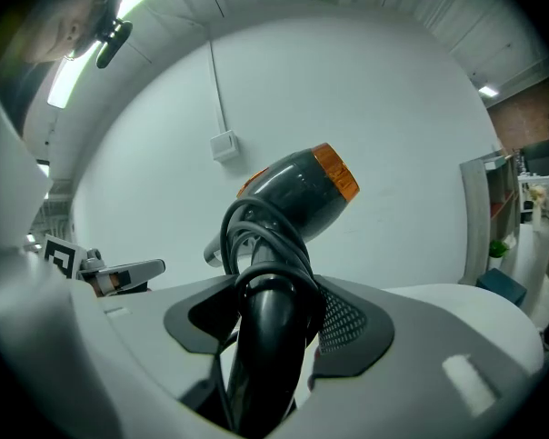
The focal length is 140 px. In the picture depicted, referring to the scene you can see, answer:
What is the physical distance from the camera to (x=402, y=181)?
1.177 ft

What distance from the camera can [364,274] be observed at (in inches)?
16.35

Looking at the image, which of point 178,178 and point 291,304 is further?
point 178,178

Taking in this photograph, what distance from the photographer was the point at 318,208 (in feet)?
0.351

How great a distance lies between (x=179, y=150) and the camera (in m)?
0.484

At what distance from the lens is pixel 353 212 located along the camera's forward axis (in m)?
0.403

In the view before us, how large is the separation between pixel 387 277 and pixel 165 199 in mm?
959

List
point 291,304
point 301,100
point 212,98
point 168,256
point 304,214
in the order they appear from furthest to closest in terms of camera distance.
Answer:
point 168,256 → point 212,98 → point 301,100 → point 304,214 → point 291,304

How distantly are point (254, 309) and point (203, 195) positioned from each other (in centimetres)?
49.8

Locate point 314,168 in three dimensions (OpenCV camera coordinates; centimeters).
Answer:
(3.2, -4.1, 10.3)

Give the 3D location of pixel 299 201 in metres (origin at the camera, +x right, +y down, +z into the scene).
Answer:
(0.020, -0.014, 0.107)

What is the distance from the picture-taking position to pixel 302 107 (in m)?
0.388

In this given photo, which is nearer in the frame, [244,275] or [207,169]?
[244,275]

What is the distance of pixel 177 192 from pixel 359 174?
695 millimetres

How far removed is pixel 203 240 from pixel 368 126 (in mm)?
742

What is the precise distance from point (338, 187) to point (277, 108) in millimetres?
475

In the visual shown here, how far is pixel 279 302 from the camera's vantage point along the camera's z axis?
0.086 m

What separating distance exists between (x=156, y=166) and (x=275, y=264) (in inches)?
30.01

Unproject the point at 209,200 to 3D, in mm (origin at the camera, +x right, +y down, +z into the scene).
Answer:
(-242, -69, 482)

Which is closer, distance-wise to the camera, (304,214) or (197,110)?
(304,214)

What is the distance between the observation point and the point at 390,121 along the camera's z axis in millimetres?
337

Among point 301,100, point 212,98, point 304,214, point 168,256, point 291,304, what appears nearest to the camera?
point 291,304

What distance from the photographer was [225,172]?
0.459 m
